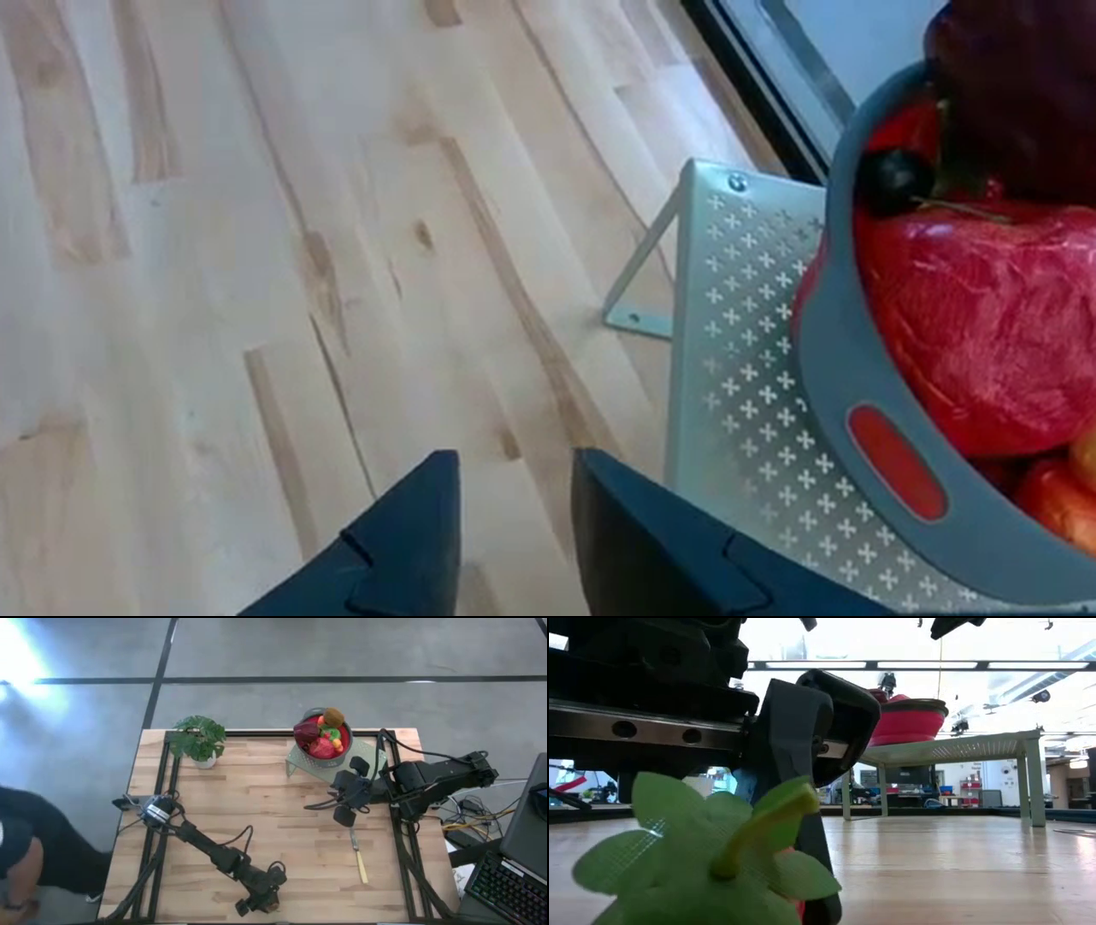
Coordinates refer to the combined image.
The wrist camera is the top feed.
Input: If you want to line up with the perforated metal stand seen at (730, 395), is it a left or a right move?
Output: right
Input: In the direction the gripper is pointing, how far off is the perforated metal stand seen at (730, 395)? Give it in cm. Just the number.
Output: 15.3
